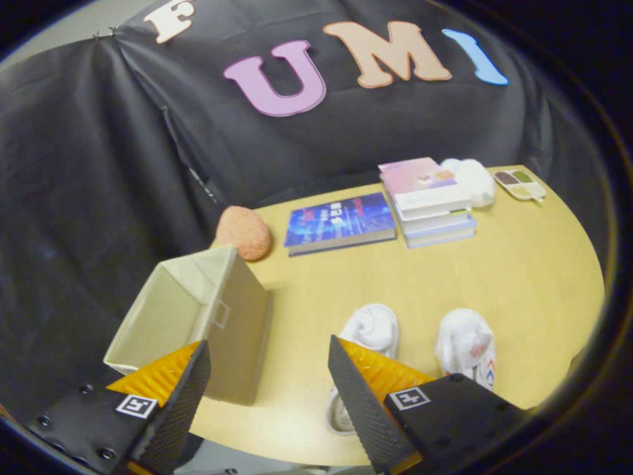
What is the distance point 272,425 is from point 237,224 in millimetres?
518

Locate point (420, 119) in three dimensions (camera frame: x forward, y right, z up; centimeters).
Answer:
(65.2, 36.8, 44.5)

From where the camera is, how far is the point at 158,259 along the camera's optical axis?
653 millimetres

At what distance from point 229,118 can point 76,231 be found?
661 mm

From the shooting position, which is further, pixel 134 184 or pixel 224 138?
pixel 224 138

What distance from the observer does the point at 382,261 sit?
46.6 centimetres

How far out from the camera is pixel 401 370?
95mm

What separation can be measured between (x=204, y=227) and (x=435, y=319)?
34.04 inches

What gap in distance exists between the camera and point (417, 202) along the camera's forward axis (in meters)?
0.439

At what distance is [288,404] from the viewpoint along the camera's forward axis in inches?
10.53

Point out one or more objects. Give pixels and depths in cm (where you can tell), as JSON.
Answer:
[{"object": "small palette-like tray", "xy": [519, 184]}, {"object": "wooden table", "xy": [453, 279], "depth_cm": 37.4}, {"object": "beige fabric storage box", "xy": [194, 312], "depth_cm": 43.7}, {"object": "blue book", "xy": [341, 222], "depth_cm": 55.9}]

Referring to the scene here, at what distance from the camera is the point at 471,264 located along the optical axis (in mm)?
383

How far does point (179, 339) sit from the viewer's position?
0.372 m

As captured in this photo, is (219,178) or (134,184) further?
(219,178)

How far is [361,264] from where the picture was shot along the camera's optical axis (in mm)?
477

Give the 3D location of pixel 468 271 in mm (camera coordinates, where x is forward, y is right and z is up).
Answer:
(374, 286, -63)

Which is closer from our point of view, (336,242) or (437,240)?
(437,240)

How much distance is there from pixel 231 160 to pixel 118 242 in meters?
0.527
